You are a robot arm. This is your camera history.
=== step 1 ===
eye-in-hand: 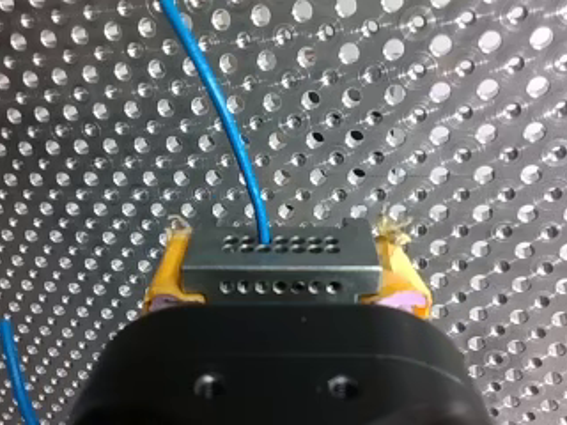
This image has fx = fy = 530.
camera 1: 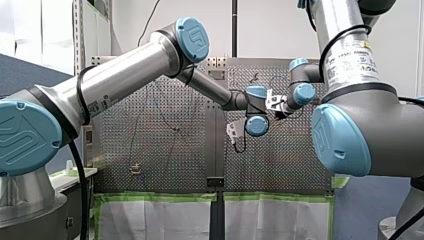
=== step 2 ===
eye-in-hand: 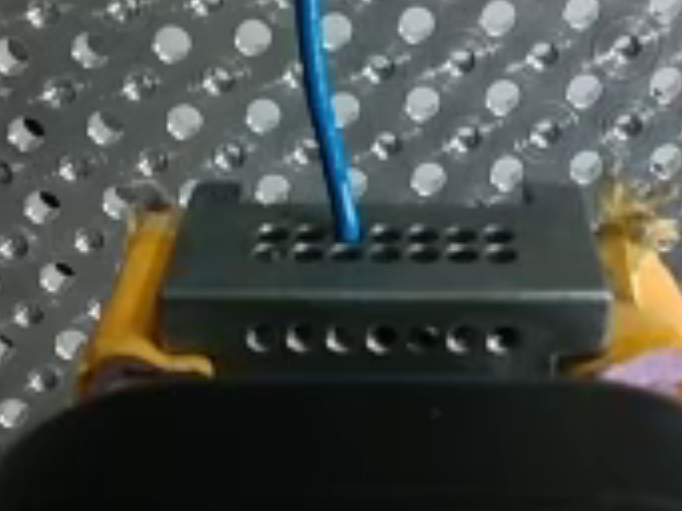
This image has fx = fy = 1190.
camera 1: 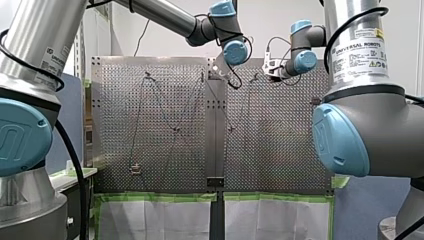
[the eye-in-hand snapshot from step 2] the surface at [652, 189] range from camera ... 30.2 cm
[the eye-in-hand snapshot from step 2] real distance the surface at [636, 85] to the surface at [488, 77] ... 3.6 cm
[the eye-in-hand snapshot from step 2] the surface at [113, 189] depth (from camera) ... 31.2 cm
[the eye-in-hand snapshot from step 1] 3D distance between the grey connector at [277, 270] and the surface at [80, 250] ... 27.2 cm
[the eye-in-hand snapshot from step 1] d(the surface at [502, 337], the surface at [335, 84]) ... 16.5 cm
